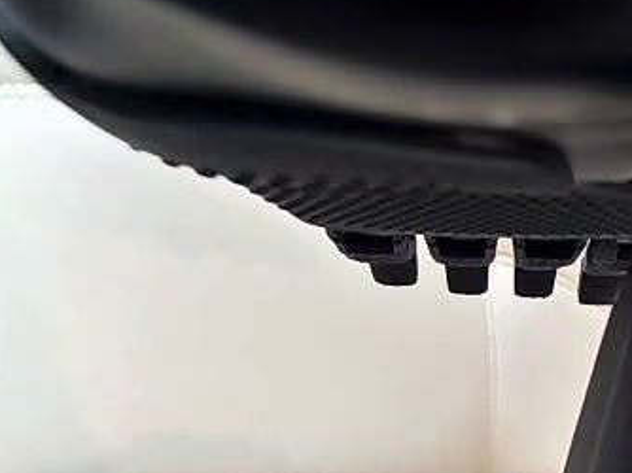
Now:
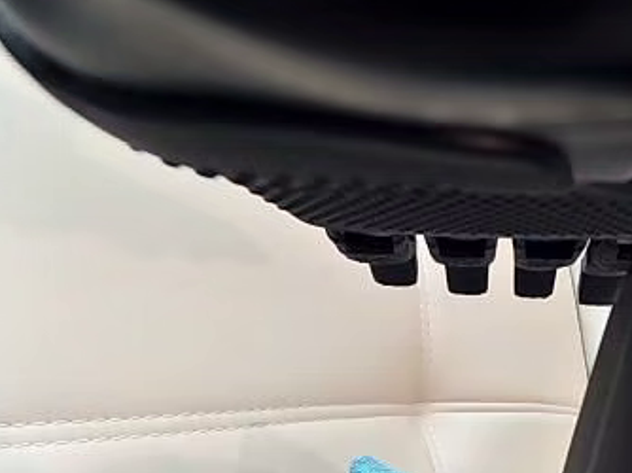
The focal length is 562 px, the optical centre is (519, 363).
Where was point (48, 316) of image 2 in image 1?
[143, 383]
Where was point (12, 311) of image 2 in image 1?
[111, 376]
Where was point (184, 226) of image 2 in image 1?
[278, 297]
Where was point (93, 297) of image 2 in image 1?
[187, 365]
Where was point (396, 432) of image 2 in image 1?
out of view
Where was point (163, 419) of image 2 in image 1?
out of view
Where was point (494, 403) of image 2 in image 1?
out of view
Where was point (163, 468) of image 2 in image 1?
out of view
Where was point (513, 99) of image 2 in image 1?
on the gripper
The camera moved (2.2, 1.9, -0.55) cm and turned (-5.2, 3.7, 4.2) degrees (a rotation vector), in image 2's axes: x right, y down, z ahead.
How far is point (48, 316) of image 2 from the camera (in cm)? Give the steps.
Match in image 1: (143, 383)
Lens distortion: small
With the camera's turn undone = (143, 383) rotated by (5.2, -3.7, -4.2) degrees = (89, 362)
Parallax in y = 362 − 316 = 46 px
Pixels from centre = 362 − 363 = -1 px
Depth = (focal length × move down − pixels from centre × move ahead) ÷ parallax = (562 × 1.9 − (-1) × (-0.55)) ÷ 46 = (1067.8 − 0.55) ÷ 46 = 1067.25 ÷ 46 = 23.2 cm
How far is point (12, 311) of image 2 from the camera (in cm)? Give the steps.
Match in image 1: (111, 376)
Lens distortion: small
With the camera's turn undone = (111, 376) rotated by (5.2, -3.7, -4.2) degrees = (53, 357)
Parallax in y = 357 − 311 = 46 px
Pixels from centre = 357 − 363 = -6 px
Depth = (focal length × move down − pixels from centre × move ahead) ÷ parallax = (562 × 1.9 − (-6) × (-0.55)) ÷ 46 = (1067.8 − 3.3) ÷ 46 = 1064.5 ÷ 46 = 23.1 cm
